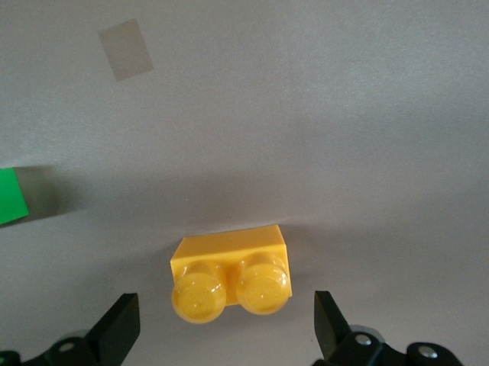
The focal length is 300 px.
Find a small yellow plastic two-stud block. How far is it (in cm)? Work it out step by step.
Position in the image: (221, 270)
Opposite edges: (175, 282), (288, 267)
Size in the image = √((288 - 175)² + (282 - 267)²) = 114 px
Actual size ≈ 5.9 cm
Distance = focal length · actual size / size in the image = 300 · 5.9 / 114 = 15.5 cm
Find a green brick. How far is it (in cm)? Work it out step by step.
Position in the image: (14, 209)
Opposite edges: (14, 171), (14, 219)
Size in the image = 219 - 171 = 48 px
Actual size ≈ 2.9 cm
Distance = focal length · actual size / size in the image = 300 · 2.9 / 48 = 18.1 cm
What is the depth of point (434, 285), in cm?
20.1
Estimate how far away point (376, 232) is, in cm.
19.4
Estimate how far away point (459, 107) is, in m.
0.18
